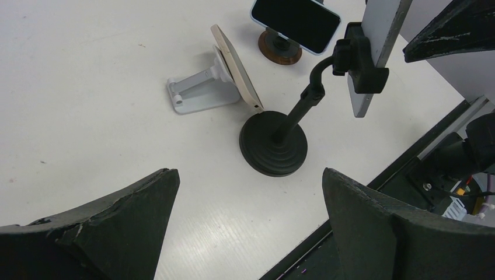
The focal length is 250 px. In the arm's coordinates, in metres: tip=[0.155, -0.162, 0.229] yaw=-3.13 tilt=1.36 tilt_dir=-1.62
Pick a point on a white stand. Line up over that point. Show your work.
White stand: at (195, 94)
Where the gripper would land: (207, 228)
Error right in the picture ~ -0.038 m
Error up in the picture ~ 0.200 m
Picture right, in the arm's axes = (cos(yaw), sin(yaw)) = (cos(-3.13), sin(-3.13)) = (-1.000, -0.012)
Picture up, in the arm's axes = (-sin(yaw), cos(yaw)) = (0.012, -1.000)
Move = error right * picture right + error up * picture up = -0.038 * (-1.000, -0.012) + 0.200 * (0.012, -1.000) = (0.040, -0.200) m
Target = tip + move = (0.155, -0.162) + (0.040, -0.200) = (0.195, -0.362) m
Distance to move = sqrt(0.040**2 + (-0.200)**2) = 0.204 m
Lined up to begin with (within 0.02 m)? 0.204 >= 0.02, so no
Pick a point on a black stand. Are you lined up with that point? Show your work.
Black stand: at (273, 146)
Where the gripper would land: (207, 228)
Error right in the picture ~ 0.089 m
Error up in the picture ~ 0.122 m
Picture right, in the arm's axes = (cos(yaw), sin(yaw)) = (cos(-3.13), sin(-3.13)) = (-1.000, -0.012)
Picture up, in the arm's axes = (-sin(yaw), cos(yaw)) = (0.012, -1.000)
Move = error right * picture right + error up * picture up = 0.089 * (-1.000, -0.012) + 0.122 * (0.012, -1.000) = (-0.088, -0.123) m
Target = tip + move = (0.155, -0.162) + (-0.088, -0.123) = (0.067, -0.285) m
Distance to move = sqrt((-0.088)**2 + (-0.123)**2) = 0.151 m
Lined up (within 0.02 m)? 0.151 >= 0.02, so no
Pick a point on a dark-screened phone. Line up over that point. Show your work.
Dark-screened phone: at (295, 20)
Where the gripper would land: (207, 228)
Error right in the picture ~ 0.114 m
Error up in the picture ~ 0.337 m
Picture right, in the arm's axes = (cos(yaw), sin(yaw)) = (cos(-3.13), sin(-3.13)) = (-1.000, -0.012)
Picture up, in the arm's axes = (-sin(yaw), cos(yaw)) = (0.012, -1.000)
Move = error right * picture right + error up * picture up = 0.114 * (-1.000, -0.012) + 0.337 * (0.012, -1.000) = (-0.110, -0.338) m
Target = tip + move = (0.155, -0.162) + (-0.110, -0.338) = (0.045, -0.500) m
Distance to move = sqrt((-0.110)**2 + (-0.338)**2) = 0.355 m
Lined up to begin with (within 0.02 m)? 0.355 >= 0.02, so no
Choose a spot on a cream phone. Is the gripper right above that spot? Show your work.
Cream phone: at (236, 70)
Where the gripper would land: (207, 228)
Error right in the picture ~ 0.016 m
Error up in the picture ~ 0.206 m
Picture right, in the arm's axes = (cos(yaw), sin(yaw)) = (cos(-3.13), sin(-3.13)) = (-1.000, -0.012)
Picture up, in the arm's axes = (-sin(yaw), cos(yaw)) = (0.012, -1.000)
Move = error right * picture right + error up * picture up = 0.016 * (-1.000, -0.012) + 0.206 * (0.012, -1.000) = (-0.014, -0.206) m
Target = tip + move = (0.155, -0.162) + (-0.014, -0.206) = (0.141, -0.368) m
Distance to move = sqrt((-0.014)**2 + (-0.206)**2) = 0.206 m
Lined up (within 0.02 m)? 0.206 >= 0.02, so no
